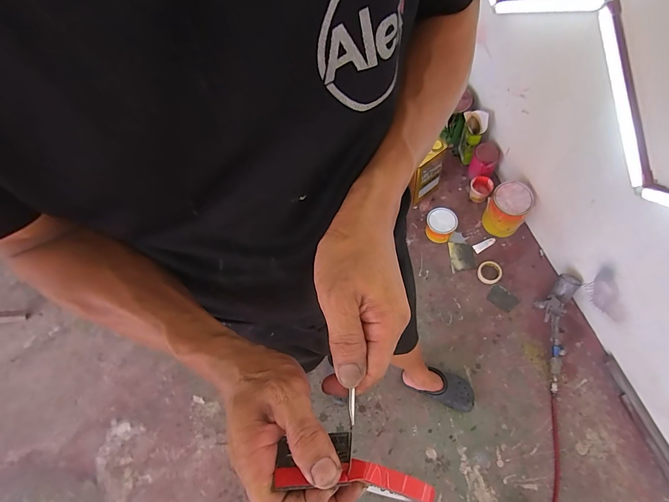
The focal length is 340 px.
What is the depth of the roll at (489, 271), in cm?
141.3
